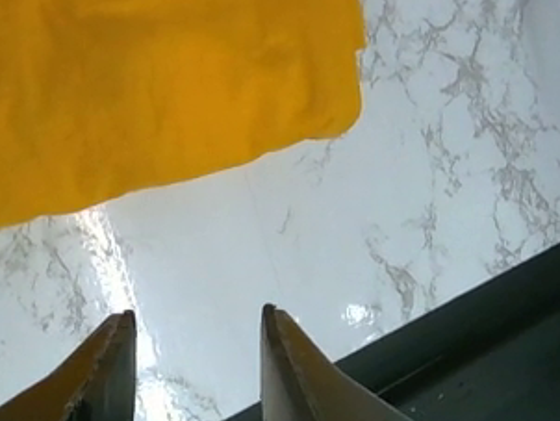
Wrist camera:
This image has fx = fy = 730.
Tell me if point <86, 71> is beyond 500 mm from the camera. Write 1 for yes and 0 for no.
0
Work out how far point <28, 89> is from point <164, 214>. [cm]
9.4
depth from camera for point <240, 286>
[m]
0.348
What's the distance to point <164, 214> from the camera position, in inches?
12.9
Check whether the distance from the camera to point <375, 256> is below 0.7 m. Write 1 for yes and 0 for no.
1
